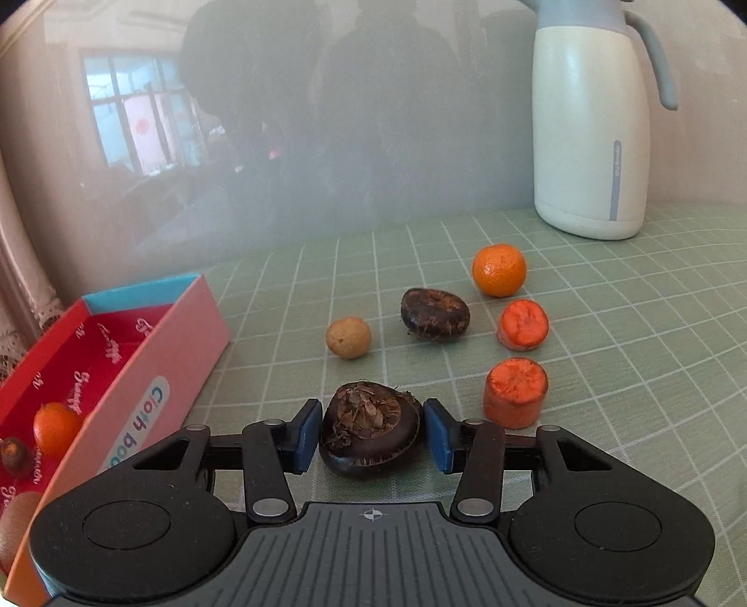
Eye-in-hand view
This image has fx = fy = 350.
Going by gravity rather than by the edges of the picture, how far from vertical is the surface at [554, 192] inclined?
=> 1 deg
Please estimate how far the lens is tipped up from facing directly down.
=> 56 deg
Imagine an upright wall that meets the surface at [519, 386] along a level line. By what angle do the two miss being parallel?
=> 86 deg
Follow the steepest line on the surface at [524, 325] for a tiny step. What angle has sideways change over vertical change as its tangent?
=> 59 deg
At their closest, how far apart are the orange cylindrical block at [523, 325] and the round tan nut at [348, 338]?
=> 7.8cm
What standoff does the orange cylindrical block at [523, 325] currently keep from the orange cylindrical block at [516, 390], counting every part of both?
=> 2.8cm
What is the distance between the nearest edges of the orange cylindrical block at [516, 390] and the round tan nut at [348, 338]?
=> 7.9cm
